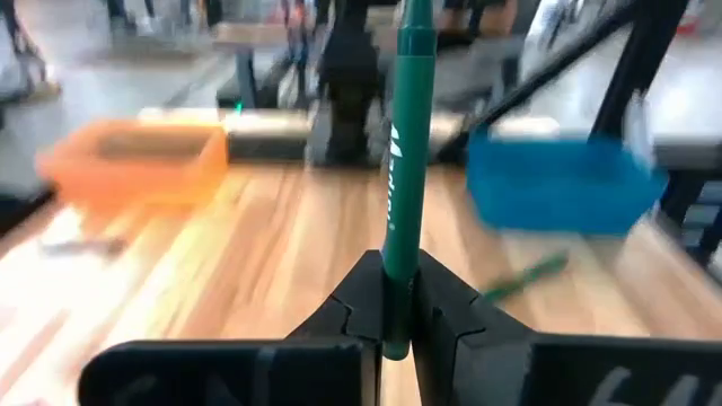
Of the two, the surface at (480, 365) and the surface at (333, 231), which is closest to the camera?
The surface at (480, 365).
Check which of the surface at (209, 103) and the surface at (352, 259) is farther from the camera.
The surface at (209, 103).
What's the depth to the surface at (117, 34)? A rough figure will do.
189 in.
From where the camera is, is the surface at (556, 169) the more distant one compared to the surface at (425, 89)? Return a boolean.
True
